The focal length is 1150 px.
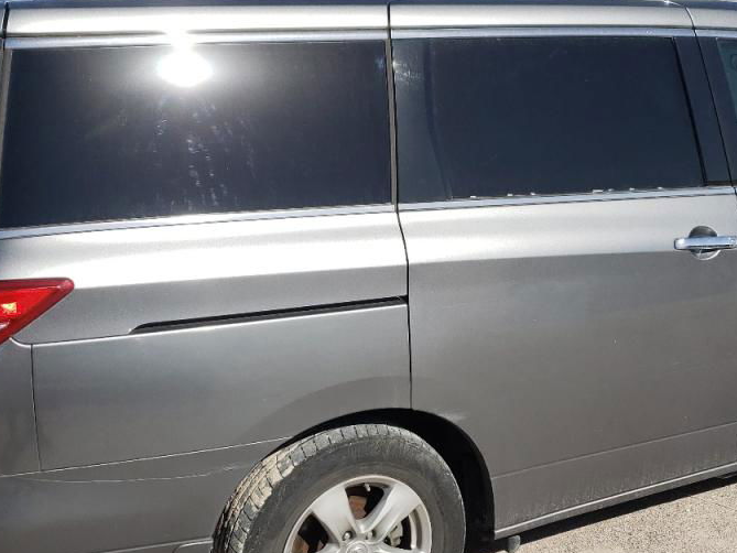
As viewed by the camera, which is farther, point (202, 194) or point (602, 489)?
point (602, 489)

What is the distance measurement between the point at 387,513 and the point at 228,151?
1.11m

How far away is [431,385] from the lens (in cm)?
326

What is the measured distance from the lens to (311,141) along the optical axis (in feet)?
10.5

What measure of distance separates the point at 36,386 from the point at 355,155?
41.4 inches

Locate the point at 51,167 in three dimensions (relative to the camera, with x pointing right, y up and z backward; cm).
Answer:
(-78, 27, -294)

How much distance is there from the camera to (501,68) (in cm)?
350

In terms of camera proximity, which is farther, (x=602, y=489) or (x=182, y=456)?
(x=602, y=489)

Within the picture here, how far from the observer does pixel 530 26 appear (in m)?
3.56

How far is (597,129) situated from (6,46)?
1749 millimetres

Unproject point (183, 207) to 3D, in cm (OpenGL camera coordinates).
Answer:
(-47, 18, -302)

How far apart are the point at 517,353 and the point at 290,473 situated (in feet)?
2.53

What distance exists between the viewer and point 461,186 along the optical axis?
337cm

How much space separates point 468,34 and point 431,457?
126 cm

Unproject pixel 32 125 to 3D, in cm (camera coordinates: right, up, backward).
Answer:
(-83, 37, -294)

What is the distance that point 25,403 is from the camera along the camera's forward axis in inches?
112

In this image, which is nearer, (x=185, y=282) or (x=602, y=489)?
(x=185, y=282)

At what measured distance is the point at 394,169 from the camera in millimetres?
3288

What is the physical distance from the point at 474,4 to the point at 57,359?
5.34 ft

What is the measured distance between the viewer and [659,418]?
12.2ft

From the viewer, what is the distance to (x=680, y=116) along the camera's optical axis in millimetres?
3772
